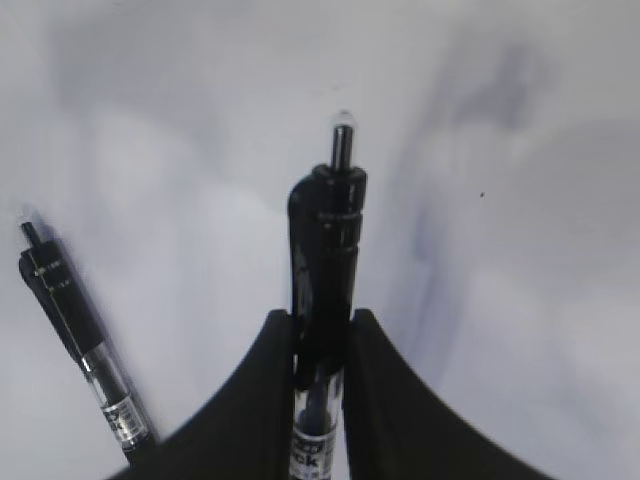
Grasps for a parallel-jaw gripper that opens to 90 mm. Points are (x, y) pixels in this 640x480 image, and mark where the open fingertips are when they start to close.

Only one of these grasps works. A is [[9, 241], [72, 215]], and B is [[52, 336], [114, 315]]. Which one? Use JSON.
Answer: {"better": "B", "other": "slips"}

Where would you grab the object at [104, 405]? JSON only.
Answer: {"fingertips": [[50, 351], [130, 324]]}

